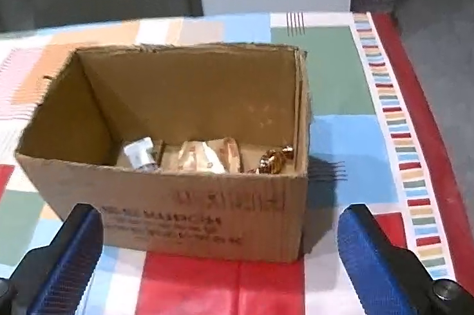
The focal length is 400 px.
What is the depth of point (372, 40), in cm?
60.9
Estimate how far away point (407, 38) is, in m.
1.83
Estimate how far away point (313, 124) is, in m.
0.49
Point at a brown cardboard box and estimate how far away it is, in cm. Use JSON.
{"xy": [112, 96], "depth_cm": 43.0}
